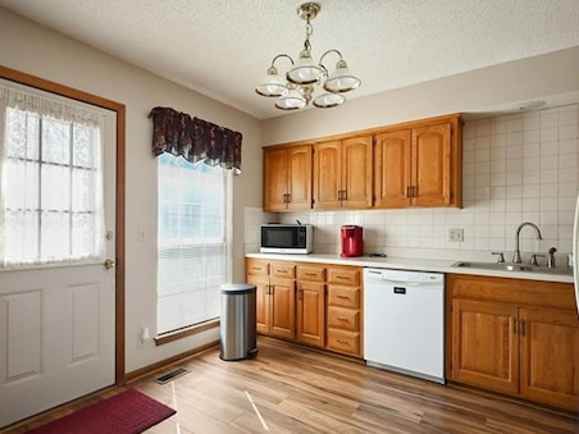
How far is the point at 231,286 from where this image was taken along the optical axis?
326 cm

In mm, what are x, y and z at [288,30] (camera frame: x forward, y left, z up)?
(2313, 16, 1222)

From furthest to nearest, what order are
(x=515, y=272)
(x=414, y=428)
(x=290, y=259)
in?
(x=290, y=259) → (x=515, y=272) → (x=414, y=428)

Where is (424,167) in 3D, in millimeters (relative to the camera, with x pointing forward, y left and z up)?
(3178, -1183, 435)

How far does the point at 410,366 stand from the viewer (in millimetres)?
2857

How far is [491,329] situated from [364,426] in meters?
1.22

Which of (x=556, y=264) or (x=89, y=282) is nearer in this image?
(x=89, y=282)

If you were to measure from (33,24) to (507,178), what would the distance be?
148 inches

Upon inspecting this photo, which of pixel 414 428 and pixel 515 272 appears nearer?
pixel 414 428

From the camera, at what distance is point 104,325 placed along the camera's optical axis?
2453 mm

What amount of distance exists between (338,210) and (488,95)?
1.63 m

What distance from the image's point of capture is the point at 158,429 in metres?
2.00

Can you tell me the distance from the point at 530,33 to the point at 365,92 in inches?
51.6

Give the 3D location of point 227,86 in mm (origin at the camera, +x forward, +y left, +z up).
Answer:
(3244, 597, 1218)

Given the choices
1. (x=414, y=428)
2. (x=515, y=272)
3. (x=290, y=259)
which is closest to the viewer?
(x=414, y=428)

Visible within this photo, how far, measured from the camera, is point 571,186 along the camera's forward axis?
2899 mm

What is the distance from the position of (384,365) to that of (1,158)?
3.18 meters

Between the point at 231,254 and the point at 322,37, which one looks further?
the point at 231,254

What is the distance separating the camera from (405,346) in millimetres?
2884

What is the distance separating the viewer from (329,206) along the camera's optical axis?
368 cm

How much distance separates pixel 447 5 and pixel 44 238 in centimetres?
286

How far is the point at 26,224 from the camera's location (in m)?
2.05

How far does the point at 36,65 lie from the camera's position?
84.0 inches
